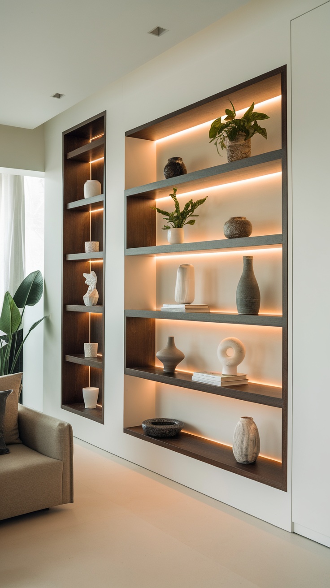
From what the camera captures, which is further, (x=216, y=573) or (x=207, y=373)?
(x=207, y=373)

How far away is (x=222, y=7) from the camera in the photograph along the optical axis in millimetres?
2666

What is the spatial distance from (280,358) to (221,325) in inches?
22.5

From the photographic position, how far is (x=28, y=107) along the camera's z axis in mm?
4195

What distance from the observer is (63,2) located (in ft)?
8.50

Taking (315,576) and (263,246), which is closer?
(315,576)

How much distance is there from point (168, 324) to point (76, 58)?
1.99 meters

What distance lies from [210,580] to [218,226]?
2173 millimetres

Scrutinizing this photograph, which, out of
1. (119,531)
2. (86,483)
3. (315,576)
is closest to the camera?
(315,576)

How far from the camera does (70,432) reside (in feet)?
10.1

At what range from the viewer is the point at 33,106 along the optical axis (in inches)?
164

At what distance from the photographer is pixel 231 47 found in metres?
3.16

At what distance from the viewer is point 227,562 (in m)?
2.42

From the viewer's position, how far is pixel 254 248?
3.20m

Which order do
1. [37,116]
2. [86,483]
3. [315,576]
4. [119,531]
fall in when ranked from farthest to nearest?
[37,116] > [86,483] > [119,531] > [315,576]

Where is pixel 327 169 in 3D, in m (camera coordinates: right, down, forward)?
(0.82, -0.63, 2.56)

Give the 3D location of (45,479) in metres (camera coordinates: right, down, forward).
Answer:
(-0.70, 1.08, 2.95)

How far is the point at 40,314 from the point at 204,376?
8.67ft

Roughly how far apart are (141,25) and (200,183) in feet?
3.39

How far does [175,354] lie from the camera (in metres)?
3.65

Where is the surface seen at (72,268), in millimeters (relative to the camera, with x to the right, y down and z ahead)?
(-900, -251, 4906)

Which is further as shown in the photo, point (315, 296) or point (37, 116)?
point (37, 116)

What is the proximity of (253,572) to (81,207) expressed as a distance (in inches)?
137
